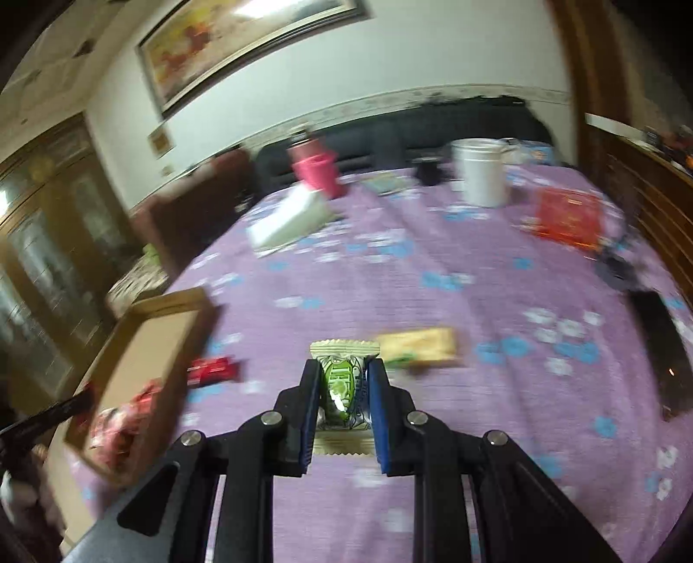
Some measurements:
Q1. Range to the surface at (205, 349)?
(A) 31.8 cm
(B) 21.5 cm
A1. (A) 31.8 cm

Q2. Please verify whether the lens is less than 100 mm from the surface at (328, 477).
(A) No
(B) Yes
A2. (A) No

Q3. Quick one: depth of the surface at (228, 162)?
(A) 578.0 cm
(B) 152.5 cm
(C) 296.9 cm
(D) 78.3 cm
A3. (B) 152.5 cm

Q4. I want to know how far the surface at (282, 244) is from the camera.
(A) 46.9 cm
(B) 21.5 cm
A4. (A) 46.9 cm

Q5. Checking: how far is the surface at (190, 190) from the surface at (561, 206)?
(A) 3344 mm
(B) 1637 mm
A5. (B) 1637 mm

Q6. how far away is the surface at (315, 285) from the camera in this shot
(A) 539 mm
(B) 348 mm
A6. (B) 348 mm

